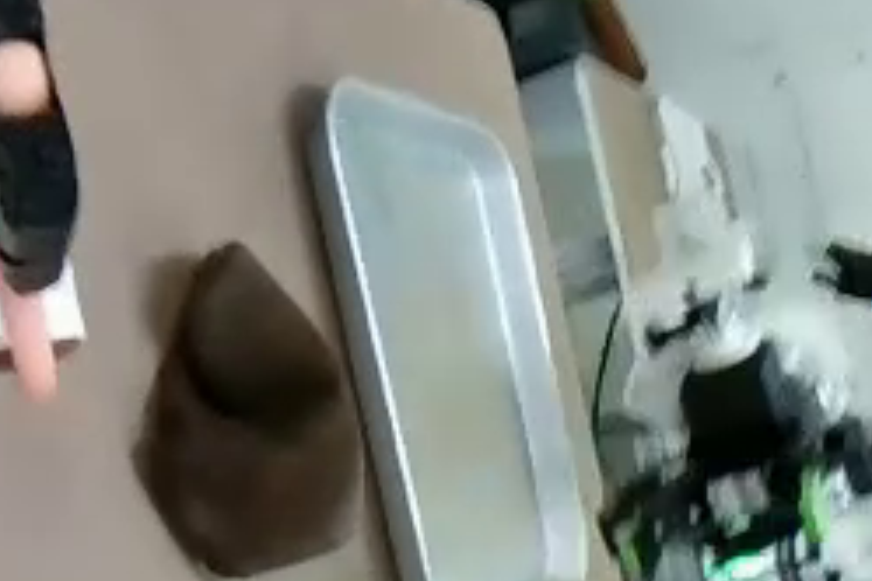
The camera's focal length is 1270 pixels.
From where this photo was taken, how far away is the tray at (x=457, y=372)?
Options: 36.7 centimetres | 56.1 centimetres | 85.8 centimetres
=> 85.8 centimetres
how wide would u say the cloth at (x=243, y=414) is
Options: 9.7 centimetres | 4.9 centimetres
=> 9.7 centimetres
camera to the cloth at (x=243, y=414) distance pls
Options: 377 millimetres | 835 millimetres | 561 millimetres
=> 561 millimetres
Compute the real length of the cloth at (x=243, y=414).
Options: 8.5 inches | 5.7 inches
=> 5.7 inches
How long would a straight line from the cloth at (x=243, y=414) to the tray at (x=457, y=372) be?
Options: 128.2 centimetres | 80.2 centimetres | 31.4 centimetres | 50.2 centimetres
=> 31.4 centimetres
